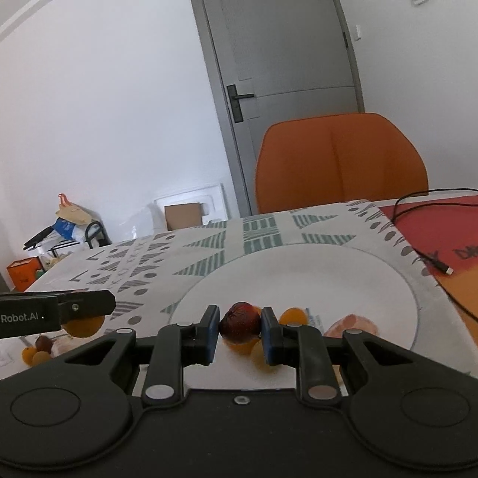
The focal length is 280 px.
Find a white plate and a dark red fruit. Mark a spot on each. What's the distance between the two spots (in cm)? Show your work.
White plate: at (331, 281), depth: about 26.9 cm
Dark red fruit: at (241, 323), depth: about 11.8 cm
Gap in the image plane: about 9.1 cm
Depth gap = 26.9 - 11.8 = 15.1 cm
Straight-line distance = sqrt(gap in the image plane^2 + depth gap^2) = sqrt(9.1^2 + 15.1^2) = 17.6 cm
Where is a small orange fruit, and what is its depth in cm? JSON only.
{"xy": [294, 314], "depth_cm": 22.7}
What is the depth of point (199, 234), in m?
0.493
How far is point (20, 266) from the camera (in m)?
1.912
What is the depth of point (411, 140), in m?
1.021
